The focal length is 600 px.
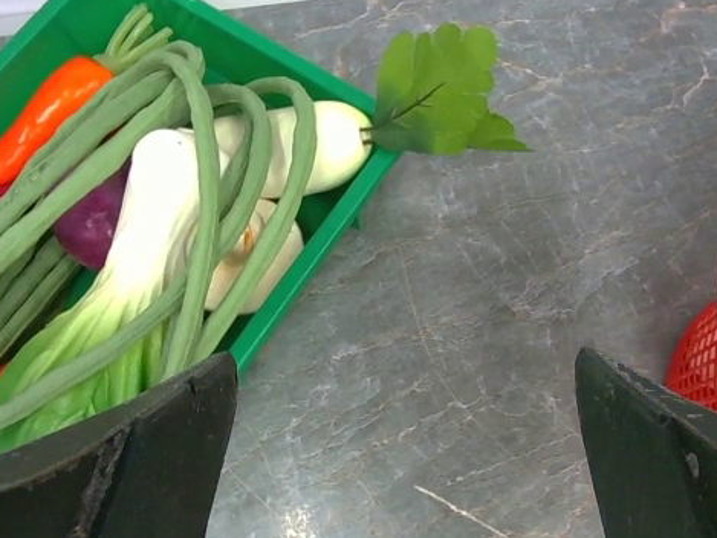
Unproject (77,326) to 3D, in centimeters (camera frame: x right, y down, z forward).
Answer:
(-14.3, 3.0, 31.9)

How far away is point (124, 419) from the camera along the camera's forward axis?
0.103 metres

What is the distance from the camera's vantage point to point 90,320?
318mm

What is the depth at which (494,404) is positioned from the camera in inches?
14.74

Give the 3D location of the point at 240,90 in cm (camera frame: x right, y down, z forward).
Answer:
(-6.8, -10.3, 36.0)

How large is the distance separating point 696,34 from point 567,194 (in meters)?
0.180

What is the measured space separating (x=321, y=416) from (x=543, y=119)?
0.264 m

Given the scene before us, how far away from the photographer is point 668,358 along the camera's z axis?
0.377 m

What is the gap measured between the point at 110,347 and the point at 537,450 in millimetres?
252

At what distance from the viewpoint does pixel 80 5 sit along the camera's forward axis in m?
0.413

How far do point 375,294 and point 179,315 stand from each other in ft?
0.466

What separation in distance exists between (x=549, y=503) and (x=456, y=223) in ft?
0.630

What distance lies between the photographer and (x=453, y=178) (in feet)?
1.392

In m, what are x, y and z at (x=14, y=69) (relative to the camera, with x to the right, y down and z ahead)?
(-0.214, -0.125, 0.398)

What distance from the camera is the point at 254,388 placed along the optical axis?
1.266 feet

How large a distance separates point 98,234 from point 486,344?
0.245 m

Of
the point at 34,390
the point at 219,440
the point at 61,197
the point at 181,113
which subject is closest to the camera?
the point at 219,440

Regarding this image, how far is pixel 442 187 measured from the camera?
423mm

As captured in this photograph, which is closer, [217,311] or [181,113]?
[217,311]

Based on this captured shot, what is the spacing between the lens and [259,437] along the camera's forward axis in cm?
37.6

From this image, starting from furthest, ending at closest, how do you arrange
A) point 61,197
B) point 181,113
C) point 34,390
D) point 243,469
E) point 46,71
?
point 46,71, point 243,469, point 181,113, point 61,197, point 34,390

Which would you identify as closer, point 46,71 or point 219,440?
point 219,440

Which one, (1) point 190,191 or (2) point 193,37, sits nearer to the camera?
(1) point 190,191
